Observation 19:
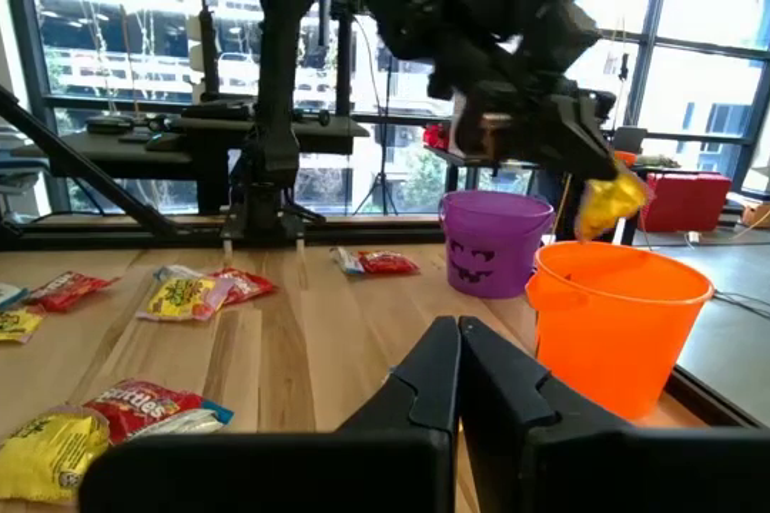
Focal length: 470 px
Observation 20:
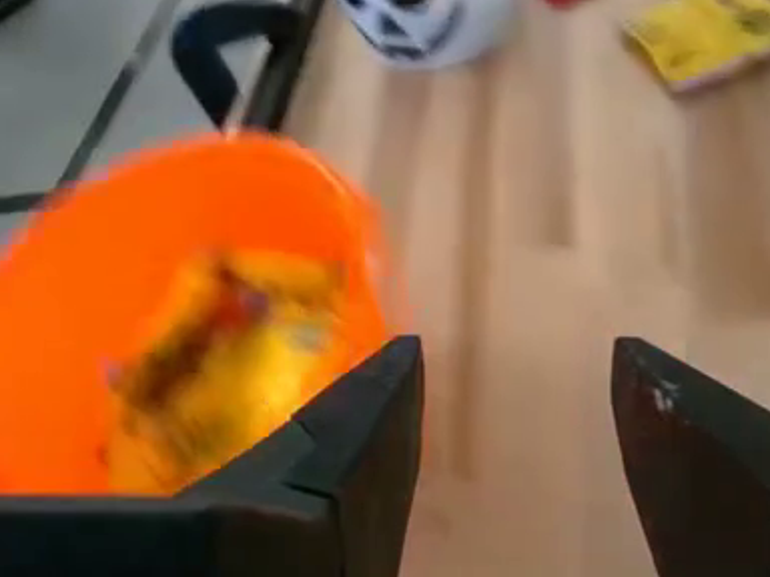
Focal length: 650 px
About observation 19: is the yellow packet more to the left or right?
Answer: Left.
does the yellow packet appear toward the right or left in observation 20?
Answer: Right.
